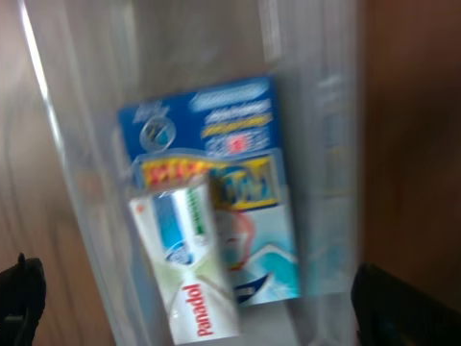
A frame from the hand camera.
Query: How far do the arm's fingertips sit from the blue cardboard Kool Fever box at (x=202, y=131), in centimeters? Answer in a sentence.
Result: I estimate 11.5 cm.
